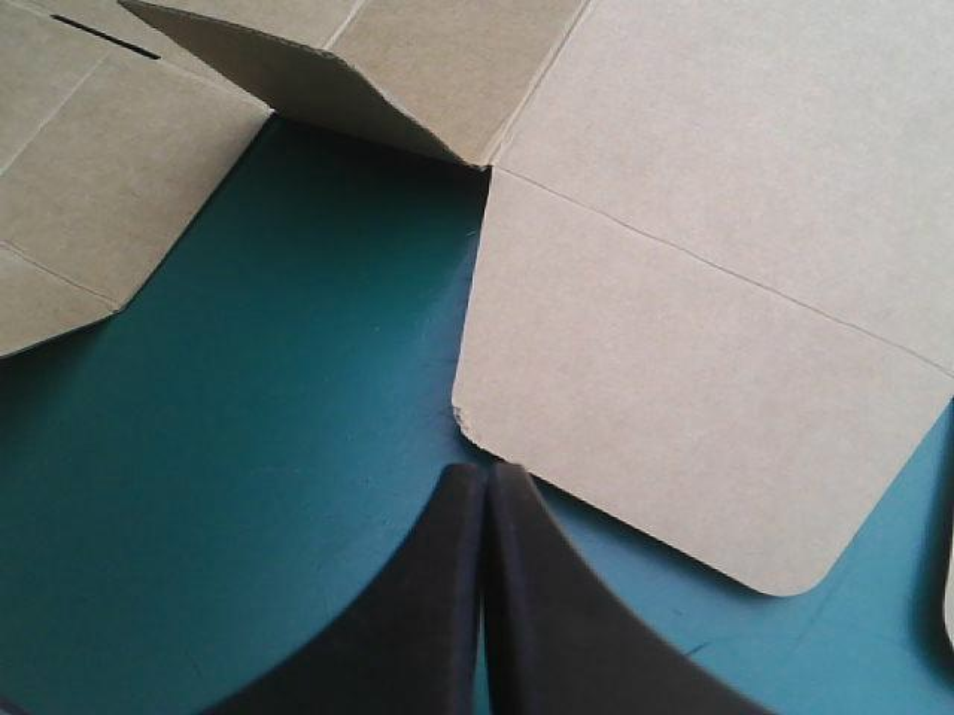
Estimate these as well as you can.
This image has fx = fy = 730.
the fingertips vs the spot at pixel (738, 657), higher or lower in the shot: higher
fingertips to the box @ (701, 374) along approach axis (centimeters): 12.7
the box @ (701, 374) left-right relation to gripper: right
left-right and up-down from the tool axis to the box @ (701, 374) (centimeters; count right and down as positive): (7.6, 3.3)
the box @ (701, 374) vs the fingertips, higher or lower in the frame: higher
